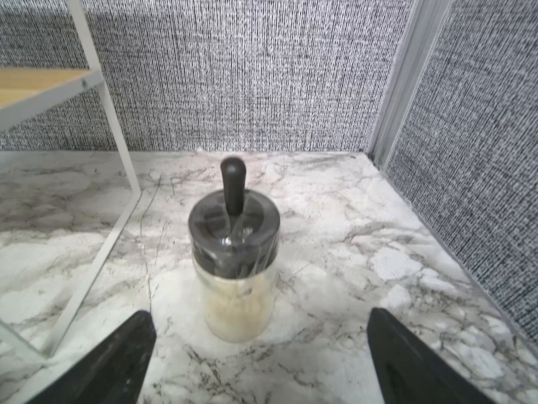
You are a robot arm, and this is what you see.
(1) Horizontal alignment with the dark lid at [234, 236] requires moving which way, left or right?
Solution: My answer: left.
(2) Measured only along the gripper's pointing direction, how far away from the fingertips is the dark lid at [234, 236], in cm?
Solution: About 4.9cm along the axis.
